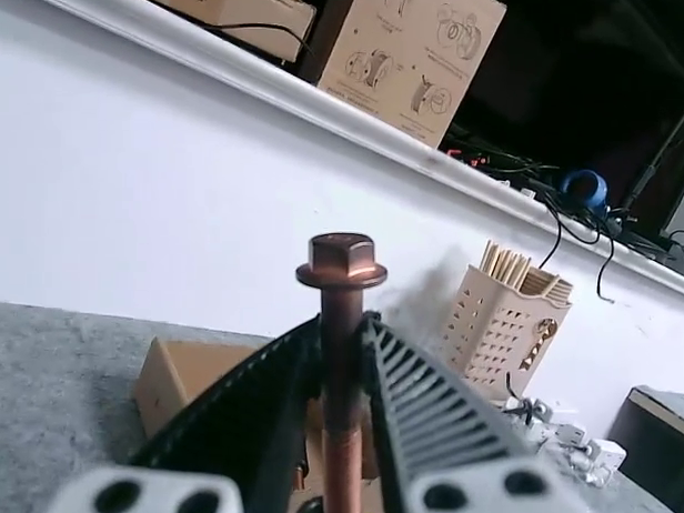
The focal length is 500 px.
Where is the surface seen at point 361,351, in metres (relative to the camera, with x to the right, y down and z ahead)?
(0.005, 0.024, 0.124)

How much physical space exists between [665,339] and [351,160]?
95.3 cm

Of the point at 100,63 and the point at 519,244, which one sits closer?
the point at 100,63

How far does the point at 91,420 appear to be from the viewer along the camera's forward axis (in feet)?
1.187

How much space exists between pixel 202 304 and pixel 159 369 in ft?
0.567

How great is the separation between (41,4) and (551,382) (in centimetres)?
95.4

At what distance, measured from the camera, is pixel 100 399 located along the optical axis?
1.271 ft

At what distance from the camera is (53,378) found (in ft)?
1.269

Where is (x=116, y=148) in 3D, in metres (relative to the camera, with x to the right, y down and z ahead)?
(-0.204, -0.098, 0.457)

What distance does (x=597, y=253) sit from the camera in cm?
88.5

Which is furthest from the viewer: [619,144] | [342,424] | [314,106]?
[619,144]

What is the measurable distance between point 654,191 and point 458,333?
2.754 feet

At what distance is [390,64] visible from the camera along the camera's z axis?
1.896 ft

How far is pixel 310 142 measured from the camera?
1.823 feet

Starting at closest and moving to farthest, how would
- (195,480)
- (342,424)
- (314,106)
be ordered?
(195,480)
(342,424)
(314,106)

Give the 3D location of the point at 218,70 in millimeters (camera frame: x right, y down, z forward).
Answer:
(-114, -172, 465)

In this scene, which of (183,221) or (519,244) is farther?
(519,244)

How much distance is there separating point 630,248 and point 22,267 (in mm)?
988

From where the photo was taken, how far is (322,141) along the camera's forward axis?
0.562 meters

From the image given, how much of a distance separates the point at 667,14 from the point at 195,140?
1.016 meters

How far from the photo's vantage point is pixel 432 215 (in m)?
0.686

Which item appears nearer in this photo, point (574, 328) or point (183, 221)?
point (183, 221)

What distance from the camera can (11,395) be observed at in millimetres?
351
